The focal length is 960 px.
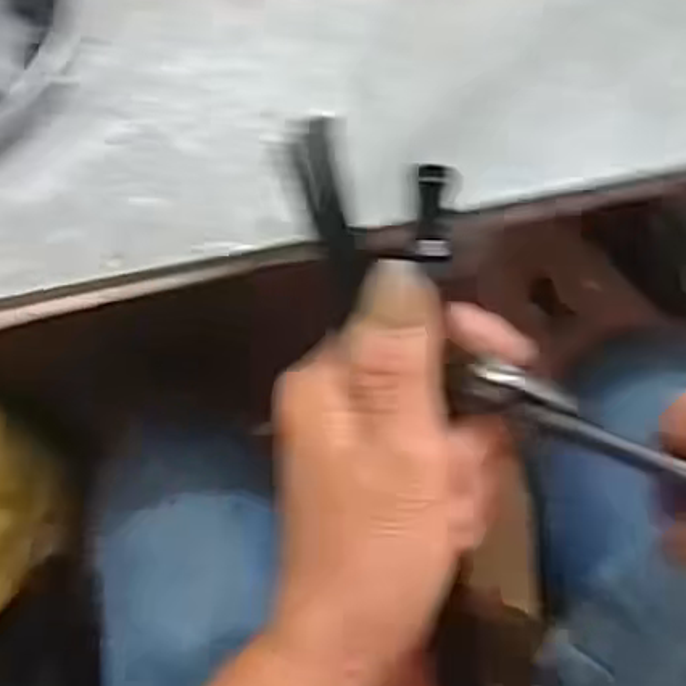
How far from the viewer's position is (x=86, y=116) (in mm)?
419

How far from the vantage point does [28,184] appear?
0.414 metres

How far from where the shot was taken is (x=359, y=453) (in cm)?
28.1

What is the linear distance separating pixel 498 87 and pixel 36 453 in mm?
685

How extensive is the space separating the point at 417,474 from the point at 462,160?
18.5 cm

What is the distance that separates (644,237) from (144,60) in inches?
37.02

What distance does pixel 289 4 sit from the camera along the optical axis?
0.425 metres

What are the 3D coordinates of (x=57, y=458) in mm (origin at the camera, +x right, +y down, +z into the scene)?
(-281, 111, 960)

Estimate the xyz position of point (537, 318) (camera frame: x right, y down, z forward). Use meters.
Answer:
(0.247, -0.034, 1.213)

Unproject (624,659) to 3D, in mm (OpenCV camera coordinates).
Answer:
(146, 163, 506)

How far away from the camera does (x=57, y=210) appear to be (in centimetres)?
41.3

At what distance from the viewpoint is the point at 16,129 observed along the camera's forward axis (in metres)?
0.415

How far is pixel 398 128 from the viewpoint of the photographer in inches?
16.57

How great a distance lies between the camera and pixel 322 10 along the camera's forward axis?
424 millimetres

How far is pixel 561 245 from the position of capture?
1189 millimetres
